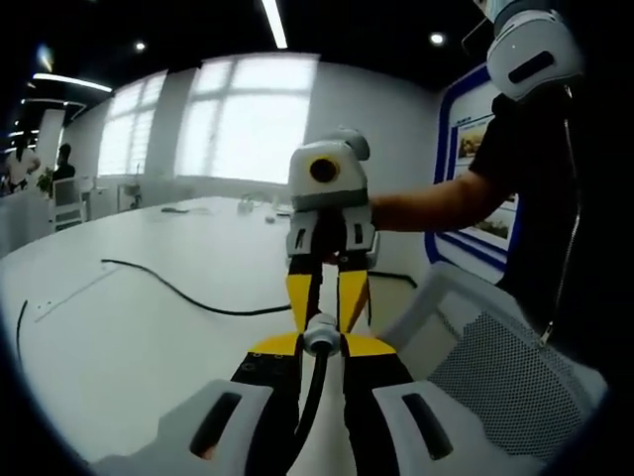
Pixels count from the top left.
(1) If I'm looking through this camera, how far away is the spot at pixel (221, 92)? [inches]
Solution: 79 inches
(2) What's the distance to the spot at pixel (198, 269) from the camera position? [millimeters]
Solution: 441 millimeters
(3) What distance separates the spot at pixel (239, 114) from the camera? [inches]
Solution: 82 inches
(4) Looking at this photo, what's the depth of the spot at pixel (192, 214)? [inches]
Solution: 38 inches
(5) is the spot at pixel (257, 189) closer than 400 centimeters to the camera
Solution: Yes
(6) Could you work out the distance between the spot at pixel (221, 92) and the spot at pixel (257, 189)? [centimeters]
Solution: 147 centimeters
